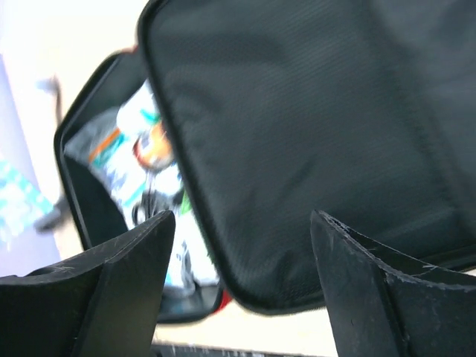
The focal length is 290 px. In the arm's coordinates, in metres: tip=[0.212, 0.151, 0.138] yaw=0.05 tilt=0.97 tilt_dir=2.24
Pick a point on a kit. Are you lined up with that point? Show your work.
Kit: at (296, 111)
Spot straight below the gripper: (294, 202)
Error right in the image: about -0.004 m
Error up in the image: about 0.057 m
Image right, in the arm's axes = (cos(yaw), sin(yaw)) = (cos(0.05), sin(0.05)) = (0.999, 0.050)
Image up, in the arm's axes = (-sin(yaw), cos(yaw)) = (-0.050, 0.999)
Move = error right * image right + error up * image up = -0.004 * (0.999, 0.050) + 0.057 * (-0.050, 0.999) = (-0.007, 0.057) m
Target = tip + move = (0.212, 0.151) + (-0.007, 0.057) = (0.205, 0.208) m
Length of the move = sqrt((-0.007)^2 + 0.057^2) = 0.057 m
Lined up (within 0.02 m)? 0.057 >= 0.02, so no
